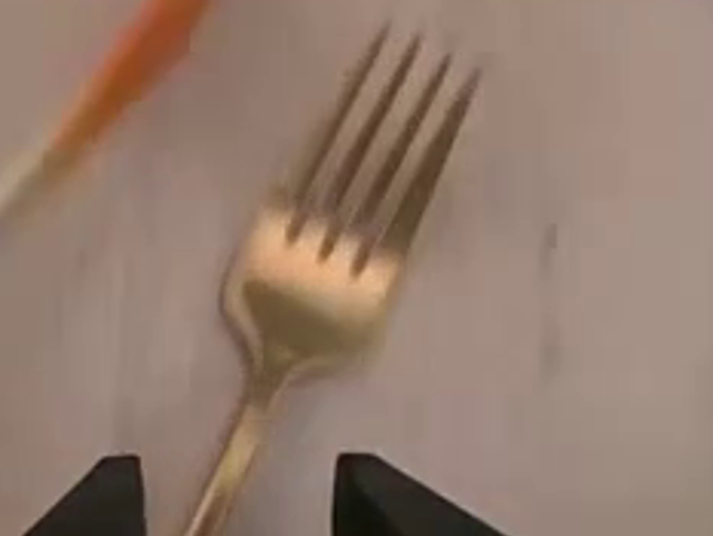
Operator: please estimate depth for the orange-handled utensil seen at (148,38)
Use cm.
Robot: 15.1 cm
Operator: Depth of the point at (26,451) from the viewer? Use cm.
Robot: 13.5 cm
Operator: How far into the scene is the point at (616,274), counting from the camera? Use cm.
Robot: 16.9 cm
Operator: Any idea how far the point at (616,274) is from the orange-handled utensil seen at (148,38)? Use cm.
Robot: 8.2 cm
Operator: From the camera's point of view, is the loose gold fork seen at (310,310) or the point at (607,93) farther away?
Robot: the point at (607,93)
Operator: distance from the point at (26,451) to the point at (157,234)? Use cm.
Robot: 3.8 cm
